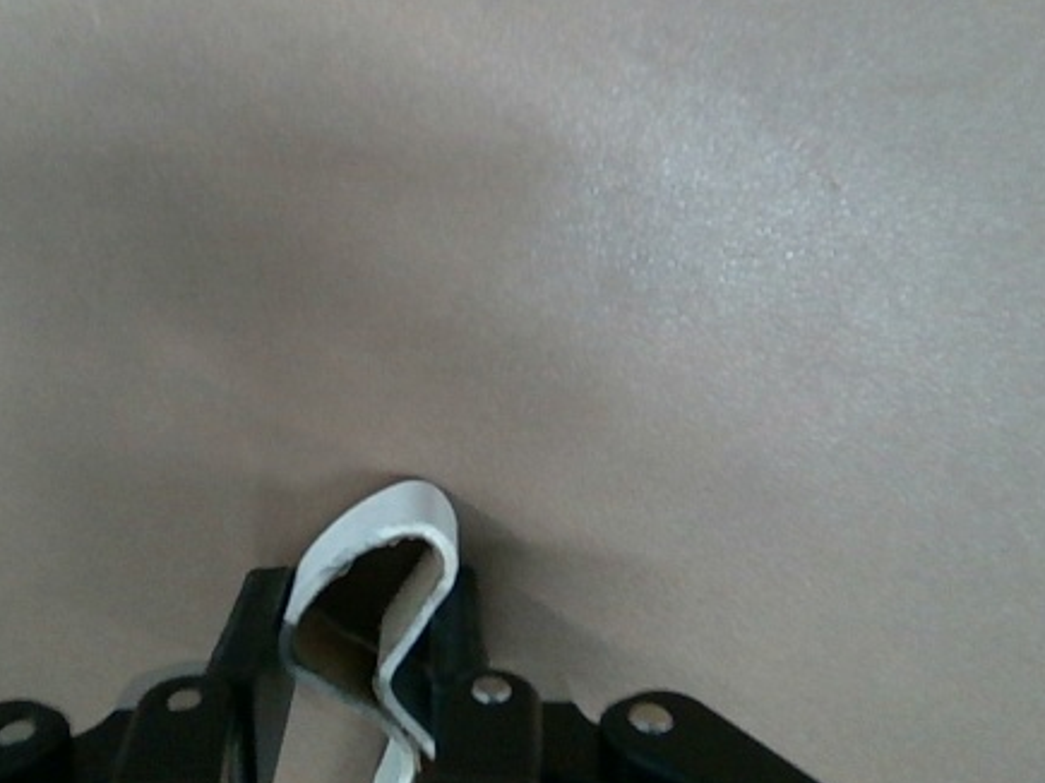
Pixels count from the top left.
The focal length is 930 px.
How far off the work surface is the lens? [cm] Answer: 14 centimeters.
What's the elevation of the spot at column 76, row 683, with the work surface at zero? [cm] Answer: 0 centimeters.
